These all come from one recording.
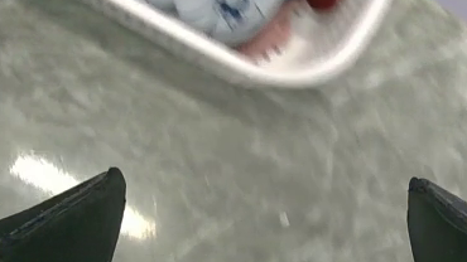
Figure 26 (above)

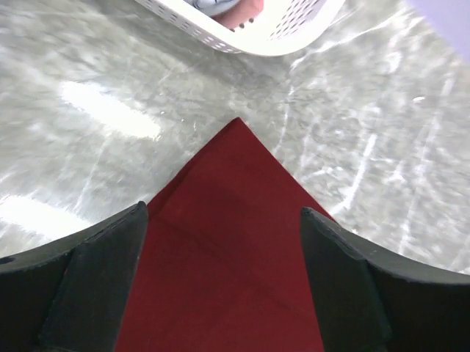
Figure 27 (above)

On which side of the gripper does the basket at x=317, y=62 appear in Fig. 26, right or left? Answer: Right.
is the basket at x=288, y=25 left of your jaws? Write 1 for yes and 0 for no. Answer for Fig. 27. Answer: 0
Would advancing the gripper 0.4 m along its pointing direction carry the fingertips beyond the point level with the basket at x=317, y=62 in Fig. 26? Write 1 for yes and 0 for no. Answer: 1
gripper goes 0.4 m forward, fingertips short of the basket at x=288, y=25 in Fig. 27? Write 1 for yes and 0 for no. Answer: 0
